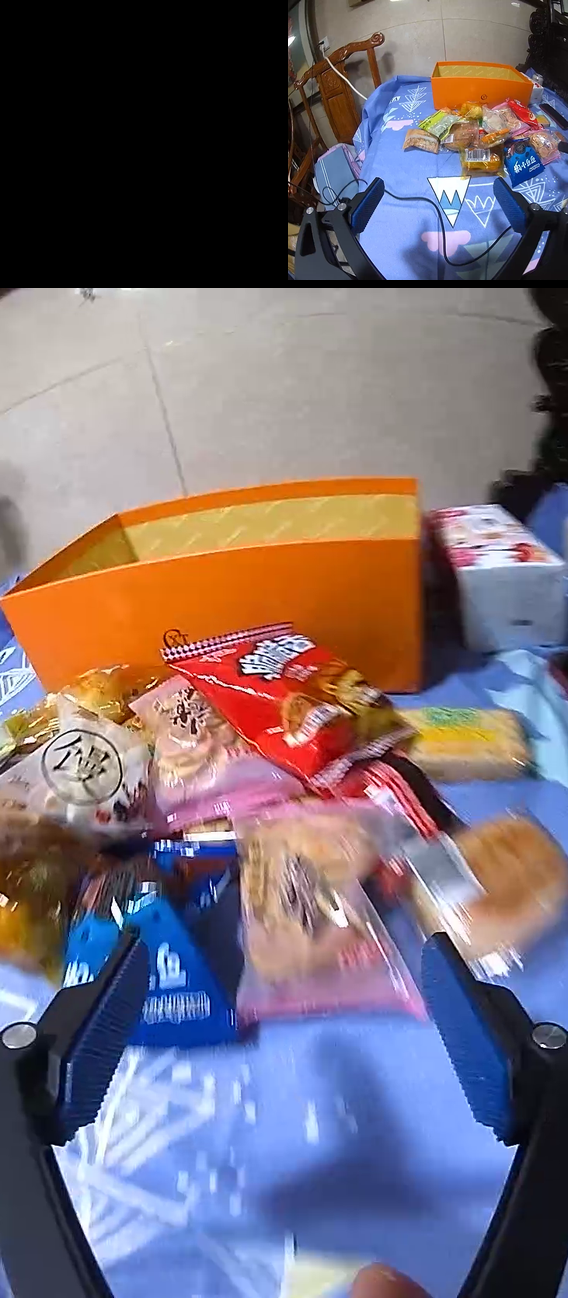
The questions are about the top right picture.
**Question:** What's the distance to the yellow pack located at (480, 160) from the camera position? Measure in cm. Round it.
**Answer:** 23 cm

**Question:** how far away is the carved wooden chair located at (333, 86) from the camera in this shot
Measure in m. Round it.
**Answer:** 0.51 m

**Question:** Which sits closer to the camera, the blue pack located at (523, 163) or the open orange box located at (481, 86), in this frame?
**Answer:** the blue pack

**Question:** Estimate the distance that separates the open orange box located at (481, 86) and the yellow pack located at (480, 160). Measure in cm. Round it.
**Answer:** 24 cm

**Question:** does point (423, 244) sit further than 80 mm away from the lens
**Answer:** yes

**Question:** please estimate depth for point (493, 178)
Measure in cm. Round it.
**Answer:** 24 cm

